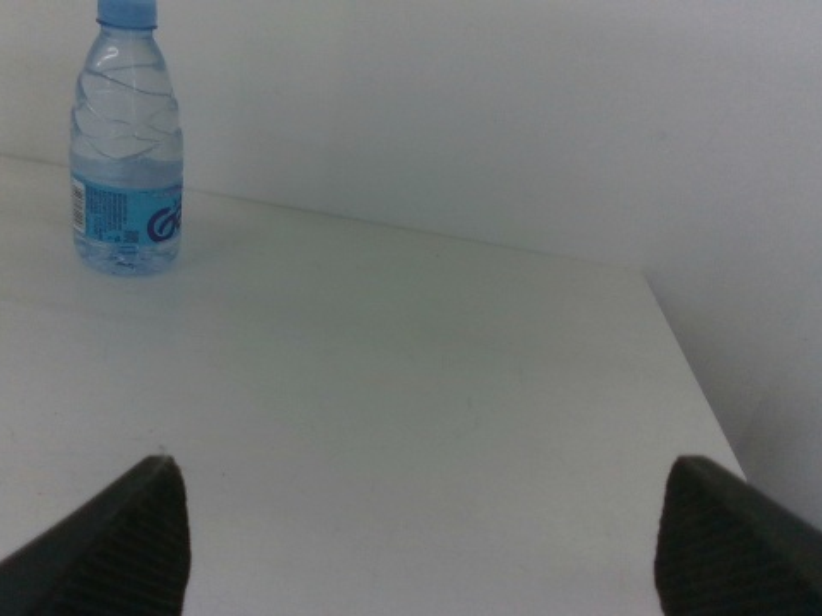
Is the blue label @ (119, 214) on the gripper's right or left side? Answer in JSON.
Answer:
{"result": "left"}
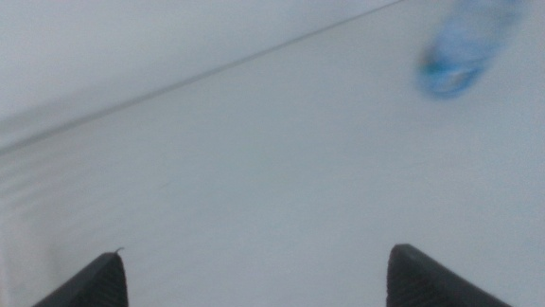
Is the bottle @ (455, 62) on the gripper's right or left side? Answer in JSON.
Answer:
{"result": "right"}
